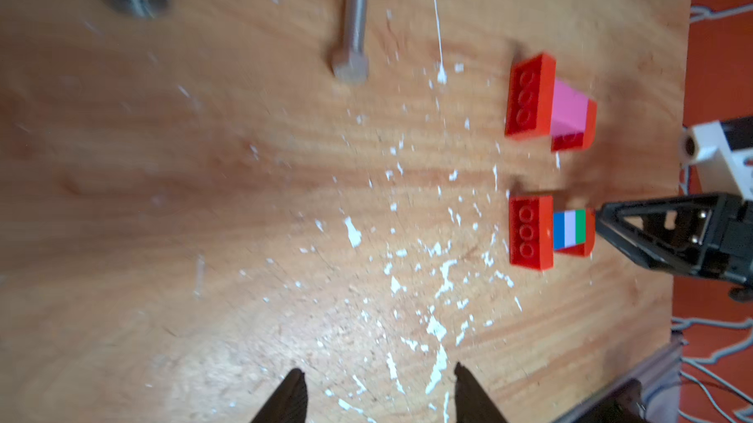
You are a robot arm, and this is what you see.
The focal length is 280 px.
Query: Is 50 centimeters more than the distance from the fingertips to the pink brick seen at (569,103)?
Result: yes
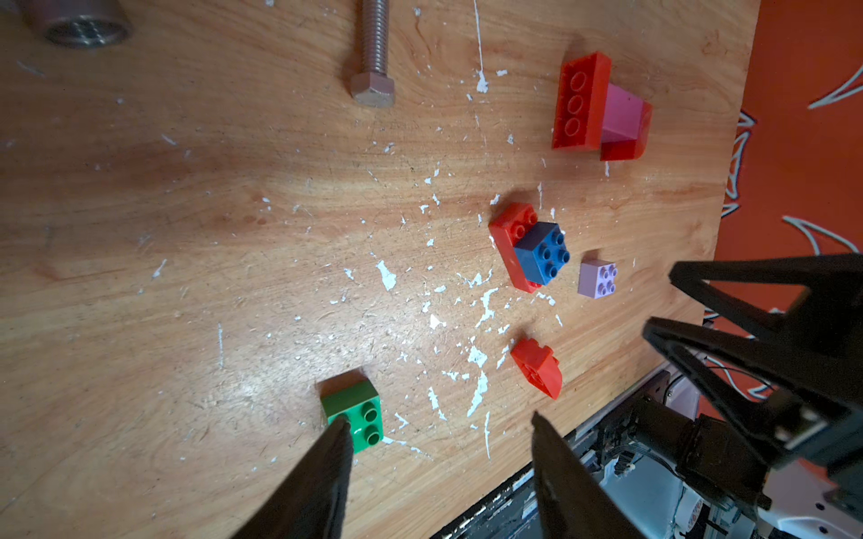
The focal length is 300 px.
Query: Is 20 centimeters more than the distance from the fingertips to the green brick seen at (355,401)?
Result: yes
